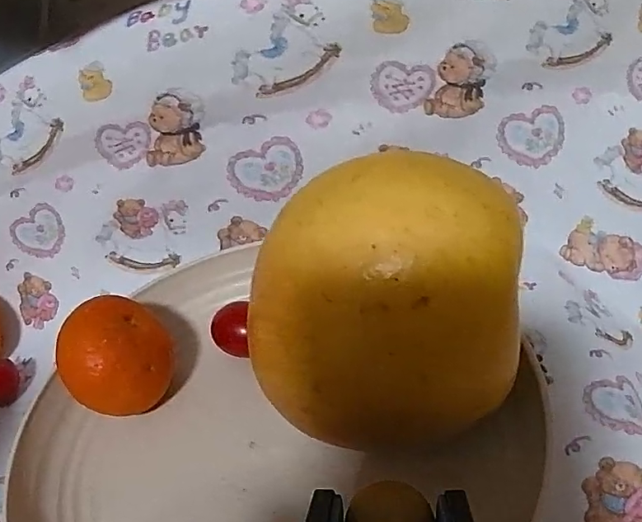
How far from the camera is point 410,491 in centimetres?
10.9

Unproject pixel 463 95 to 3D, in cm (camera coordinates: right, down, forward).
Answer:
(6.3, -8.0, 22.3)

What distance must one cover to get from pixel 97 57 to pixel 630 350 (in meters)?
0.280

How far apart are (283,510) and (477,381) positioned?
7.9 cm

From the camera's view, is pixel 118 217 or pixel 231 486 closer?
pixel 231 486

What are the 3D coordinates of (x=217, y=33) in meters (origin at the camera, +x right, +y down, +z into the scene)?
(-0.047, -0.101, 0.203)

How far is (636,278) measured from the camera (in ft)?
0.751

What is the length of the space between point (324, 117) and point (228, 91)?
0.149ft

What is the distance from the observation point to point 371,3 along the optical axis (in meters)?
0.198

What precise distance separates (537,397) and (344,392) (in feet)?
0.210

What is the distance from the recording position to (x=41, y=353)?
254mm

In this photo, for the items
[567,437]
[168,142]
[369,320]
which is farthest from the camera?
[168,142]

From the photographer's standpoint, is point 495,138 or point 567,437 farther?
point 495,138

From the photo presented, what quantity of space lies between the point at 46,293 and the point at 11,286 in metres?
0.027

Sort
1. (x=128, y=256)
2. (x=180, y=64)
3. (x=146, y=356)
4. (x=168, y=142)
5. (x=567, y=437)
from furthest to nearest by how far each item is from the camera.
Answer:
1. (x=128, y=256)
2. (x=168, y=142)
3. (x=180, y=64)
4. (x=146, y=356)
5. (x=567, y=437)

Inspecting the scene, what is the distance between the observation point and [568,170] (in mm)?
238

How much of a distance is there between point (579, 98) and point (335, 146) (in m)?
0.125

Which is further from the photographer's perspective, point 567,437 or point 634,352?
point 634,352

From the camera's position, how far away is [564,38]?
0.671 feet

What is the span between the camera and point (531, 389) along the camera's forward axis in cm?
14.3

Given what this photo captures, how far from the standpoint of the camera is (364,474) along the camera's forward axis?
0.153 meters

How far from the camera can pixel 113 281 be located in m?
0.267

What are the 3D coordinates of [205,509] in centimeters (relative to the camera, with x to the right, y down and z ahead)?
(-4.2, 8.1, 15.4)
